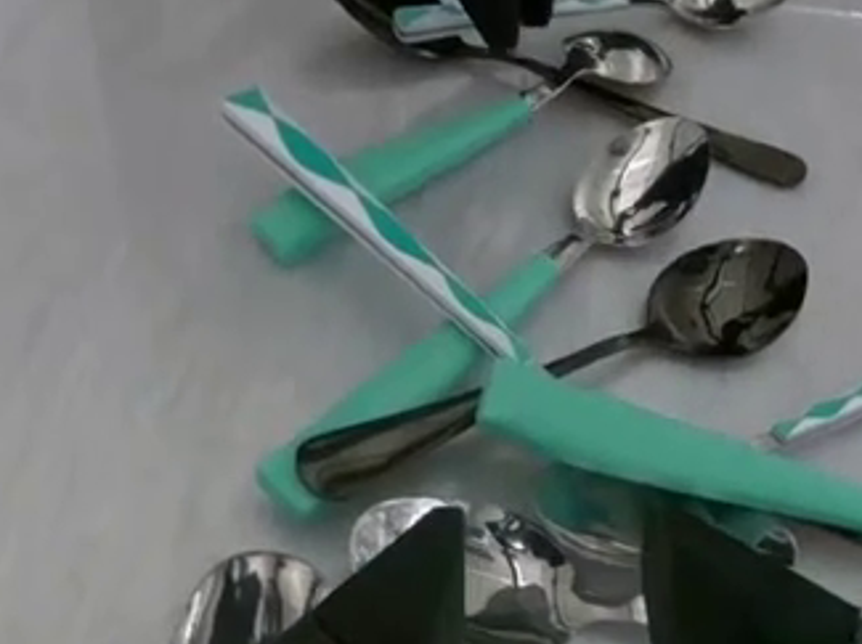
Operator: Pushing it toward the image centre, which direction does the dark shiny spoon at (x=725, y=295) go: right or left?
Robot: left
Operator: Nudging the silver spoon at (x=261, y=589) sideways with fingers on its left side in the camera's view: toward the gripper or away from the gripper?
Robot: toward the gripper
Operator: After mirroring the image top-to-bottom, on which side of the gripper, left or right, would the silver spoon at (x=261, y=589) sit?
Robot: left
